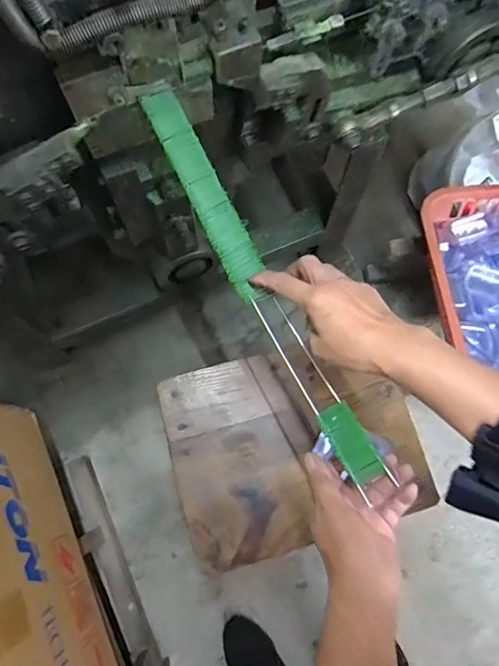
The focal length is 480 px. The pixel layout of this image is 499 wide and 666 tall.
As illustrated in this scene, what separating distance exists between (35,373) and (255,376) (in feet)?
2.000

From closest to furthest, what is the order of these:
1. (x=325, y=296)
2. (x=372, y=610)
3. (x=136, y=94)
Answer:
(x=372, y=610), (x=325, y=296), (x=136, y=94)

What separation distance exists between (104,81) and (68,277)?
690mm

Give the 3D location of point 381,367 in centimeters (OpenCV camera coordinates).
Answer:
(10.2, 2.7, 37.5)

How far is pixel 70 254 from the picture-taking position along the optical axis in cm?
108.9

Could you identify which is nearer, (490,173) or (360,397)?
(360,397)

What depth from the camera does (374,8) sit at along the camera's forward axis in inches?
20.41

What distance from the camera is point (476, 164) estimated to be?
2.786ft

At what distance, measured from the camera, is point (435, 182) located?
1077 millimetres

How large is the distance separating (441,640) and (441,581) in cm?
11.2

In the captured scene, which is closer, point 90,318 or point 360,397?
point 360,397

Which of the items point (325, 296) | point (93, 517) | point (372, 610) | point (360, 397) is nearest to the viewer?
point (372, 610)

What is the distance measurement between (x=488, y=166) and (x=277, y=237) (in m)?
0.422

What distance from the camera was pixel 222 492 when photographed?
2.006ft

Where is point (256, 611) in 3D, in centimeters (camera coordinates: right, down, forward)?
(1.4, 58.0, 100.7)

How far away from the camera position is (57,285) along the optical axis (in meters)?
1.080

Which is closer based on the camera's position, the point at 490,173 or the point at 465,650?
the point at 490,173

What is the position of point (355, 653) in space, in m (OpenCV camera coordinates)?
(0.071, 0.213, 0.323)

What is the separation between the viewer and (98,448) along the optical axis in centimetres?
106.3

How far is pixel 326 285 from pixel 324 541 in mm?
203

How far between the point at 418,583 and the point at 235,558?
673mm

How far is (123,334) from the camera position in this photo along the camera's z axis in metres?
1.051

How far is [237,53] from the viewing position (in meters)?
0.489
